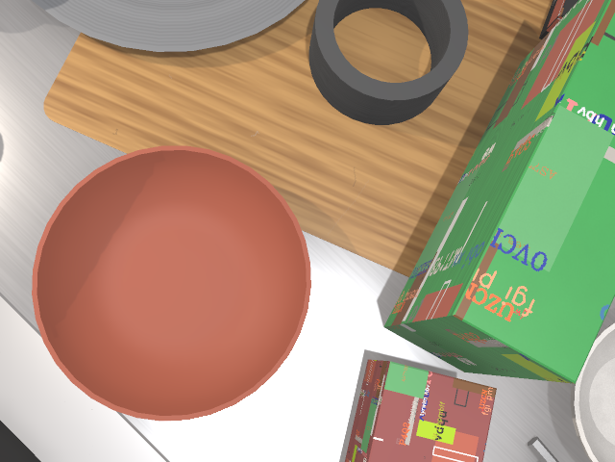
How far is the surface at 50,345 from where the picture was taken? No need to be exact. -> I'd say 16 inches.
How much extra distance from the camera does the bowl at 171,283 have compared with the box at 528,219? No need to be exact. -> By about 5 inches.
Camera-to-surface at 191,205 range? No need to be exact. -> I'd estimate 18 inches.
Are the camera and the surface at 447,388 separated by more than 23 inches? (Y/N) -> N
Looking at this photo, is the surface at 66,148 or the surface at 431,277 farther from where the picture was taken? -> It's the surface at 66,148.
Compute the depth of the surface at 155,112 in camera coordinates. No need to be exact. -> Somewhere near 18 inches.
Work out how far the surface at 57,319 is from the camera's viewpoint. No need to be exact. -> Roughly 16 inches from the viewpoint.
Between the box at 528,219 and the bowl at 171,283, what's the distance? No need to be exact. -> 9 inches or so.
